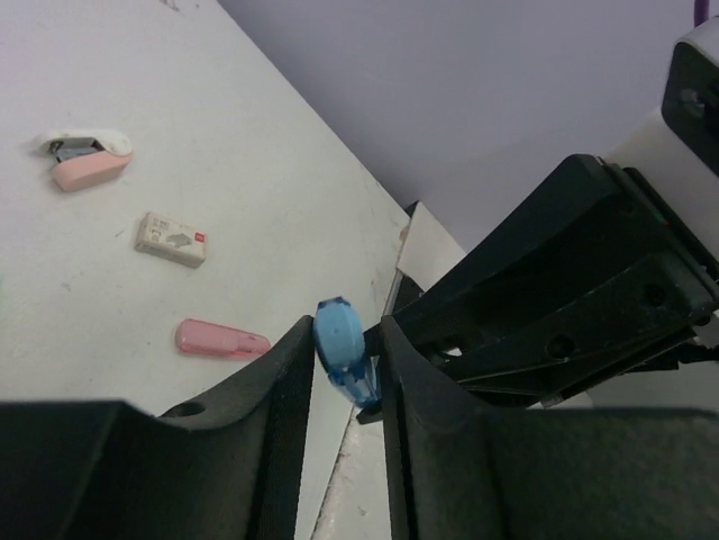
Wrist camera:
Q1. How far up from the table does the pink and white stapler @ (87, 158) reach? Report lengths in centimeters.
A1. 2.7 cm

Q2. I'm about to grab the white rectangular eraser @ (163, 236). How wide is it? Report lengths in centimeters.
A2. 3.3 cm

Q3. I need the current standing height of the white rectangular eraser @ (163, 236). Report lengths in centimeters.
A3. 1.7 cm

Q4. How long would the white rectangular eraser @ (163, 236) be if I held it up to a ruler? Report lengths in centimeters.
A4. 5.4 cm

